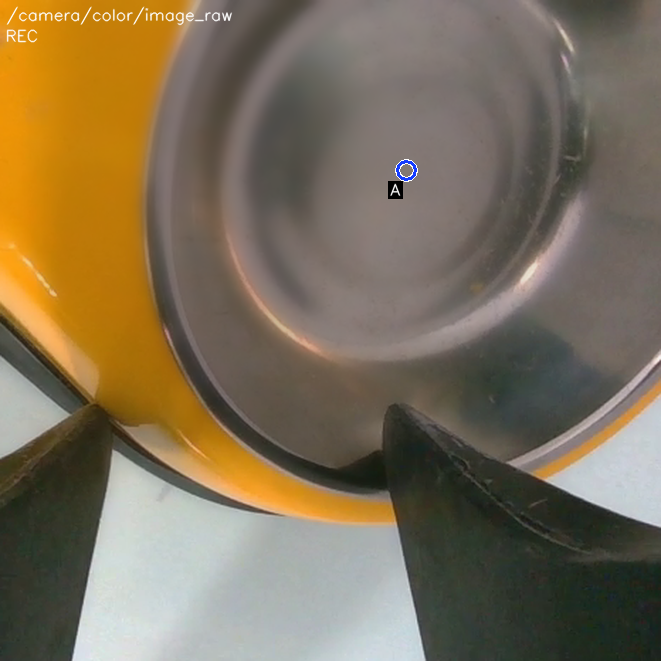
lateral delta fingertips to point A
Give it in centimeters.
Right: 4.2 centimetres
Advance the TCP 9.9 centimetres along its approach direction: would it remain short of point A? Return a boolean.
False
